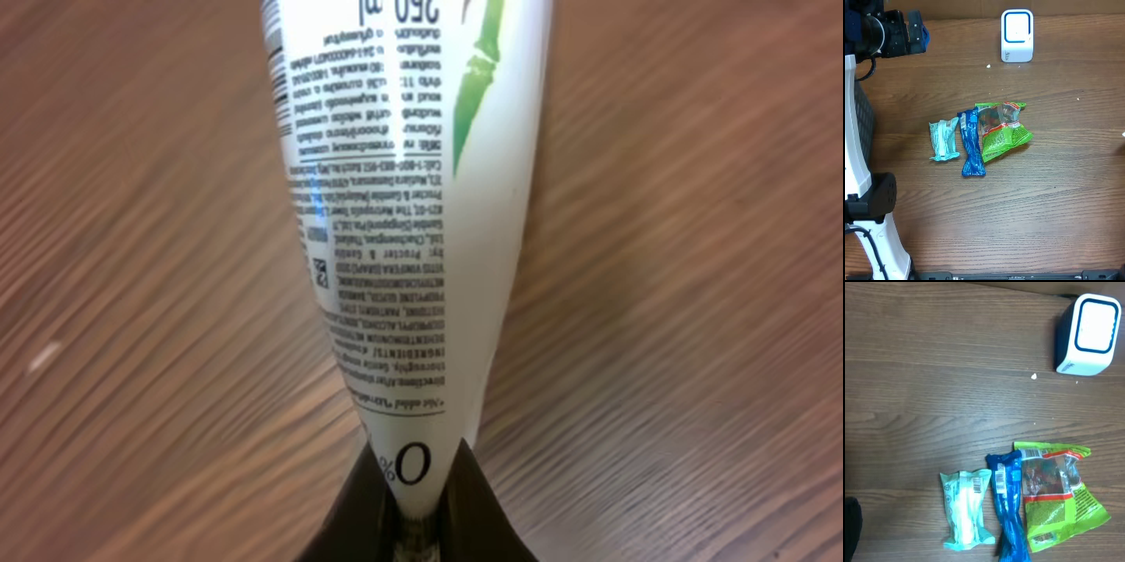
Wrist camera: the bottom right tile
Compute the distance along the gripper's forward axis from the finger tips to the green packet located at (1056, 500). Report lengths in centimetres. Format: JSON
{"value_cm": 24.7}
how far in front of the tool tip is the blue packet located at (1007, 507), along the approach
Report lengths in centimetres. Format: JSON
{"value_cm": 23.7}
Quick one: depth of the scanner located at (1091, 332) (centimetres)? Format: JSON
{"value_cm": 42.8}
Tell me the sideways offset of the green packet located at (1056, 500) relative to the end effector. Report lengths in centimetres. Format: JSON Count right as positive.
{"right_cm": 10.9}
